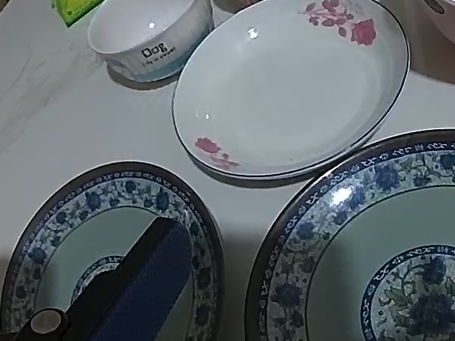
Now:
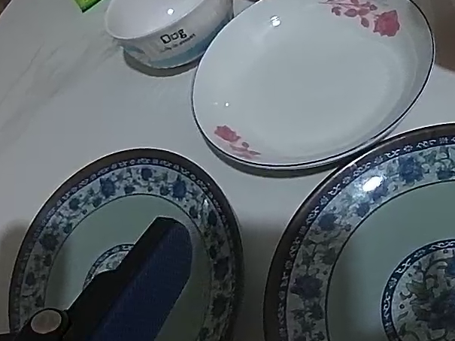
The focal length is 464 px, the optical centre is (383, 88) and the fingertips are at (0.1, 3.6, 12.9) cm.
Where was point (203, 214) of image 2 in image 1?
[185, 225]
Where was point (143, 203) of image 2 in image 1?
[128, 215]
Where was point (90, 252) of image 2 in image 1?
[78, 265]
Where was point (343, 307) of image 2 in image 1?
[323, 314]
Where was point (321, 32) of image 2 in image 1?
[299, 42]
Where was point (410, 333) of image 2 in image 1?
[389, 339]
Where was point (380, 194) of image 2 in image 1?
[357, 203]
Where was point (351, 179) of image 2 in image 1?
[328, 187]
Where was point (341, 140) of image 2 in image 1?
[318, 148]
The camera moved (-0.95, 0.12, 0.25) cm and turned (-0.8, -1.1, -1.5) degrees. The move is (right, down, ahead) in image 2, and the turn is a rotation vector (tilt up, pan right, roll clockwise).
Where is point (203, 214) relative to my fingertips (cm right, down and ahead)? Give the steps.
In image 1: (185, 225)
Lens distortion: too large to triangulate
Depth ≈ 26.3 cm
Right of the camera ≈ -11.1 cm
Down from the camera ≈ 7.8 cm
From the fingertips = (right, down, depth) - fingertips = (-11.1, 7.8, 26.3) - (0.1, 3.6, 12.9) = (-11.2, 4.2, 13.4) cm
Between the fingers? no
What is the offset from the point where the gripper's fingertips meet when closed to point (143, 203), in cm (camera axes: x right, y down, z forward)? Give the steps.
In image 1: (128, 215)
Lens distortion: too large to triangulate
Depth ≈ 28.1 cm
Right of the camera ≈ -16.5 cm
Down from the camera ≈ 7.9 cm
From the fingertips = (right, down, depth) - fingertips = (-16.5, 7.9, 28.1) - (0.1, 3.6, 12.9) = (-16.6, 4.3, 15.2) cm
Between the fingers? no
